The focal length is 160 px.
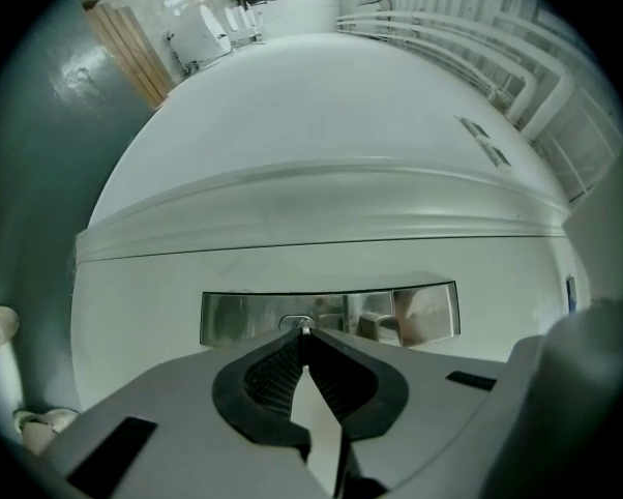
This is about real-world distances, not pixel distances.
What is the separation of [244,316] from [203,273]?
0.285 ft

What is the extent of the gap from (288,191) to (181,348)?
26.2cm

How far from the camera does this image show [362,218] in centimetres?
18.7

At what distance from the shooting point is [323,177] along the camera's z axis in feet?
0.626

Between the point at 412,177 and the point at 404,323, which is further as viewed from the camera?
the point at 412,177

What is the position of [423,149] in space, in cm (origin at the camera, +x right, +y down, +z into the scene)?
(20.7, -18.4, 22.6)

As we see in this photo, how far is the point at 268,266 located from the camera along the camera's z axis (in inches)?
7.12

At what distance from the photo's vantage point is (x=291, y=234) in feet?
0.621

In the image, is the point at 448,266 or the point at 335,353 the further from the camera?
the point at 448,266

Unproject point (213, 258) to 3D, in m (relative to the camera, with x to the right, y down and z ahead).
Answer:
(-0.132, 0.011, 0.189)

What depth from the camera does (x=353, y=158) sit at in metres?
0.195

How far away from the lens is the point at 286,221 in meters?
0.190

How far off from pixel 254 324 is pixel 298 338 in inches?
3.43

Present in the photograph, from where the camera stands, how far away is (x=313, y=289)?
0.553 ft

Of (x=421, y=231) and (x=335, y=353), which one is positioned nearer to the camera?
(x=335, y=353)

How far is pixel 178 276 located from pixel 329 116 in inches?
15.36

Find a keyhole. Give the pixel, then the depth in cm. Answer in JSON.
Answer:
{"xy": [295, 321], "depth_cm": 15.3}

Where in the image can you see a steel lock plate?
(387,315)

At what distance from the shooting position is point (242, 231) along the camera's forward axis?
7.57 inches
